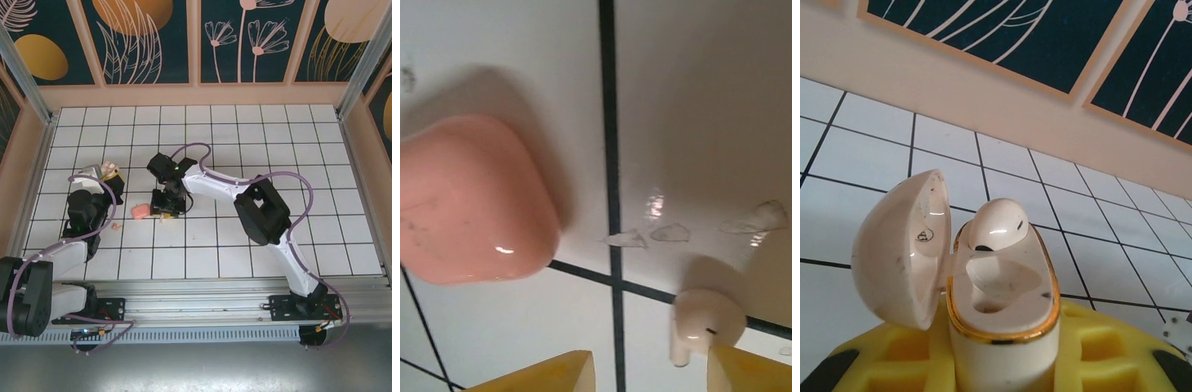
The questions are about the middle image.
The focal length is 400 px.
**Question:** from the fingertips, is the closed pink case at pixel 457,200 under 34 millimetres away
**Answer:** no

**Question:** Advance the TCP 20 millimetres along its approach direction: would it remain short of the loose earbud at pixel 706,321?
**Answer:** no

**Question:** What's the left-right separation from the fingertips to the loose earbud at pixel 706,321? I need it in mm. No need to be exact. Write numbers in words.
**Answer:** fourteen millimetres right

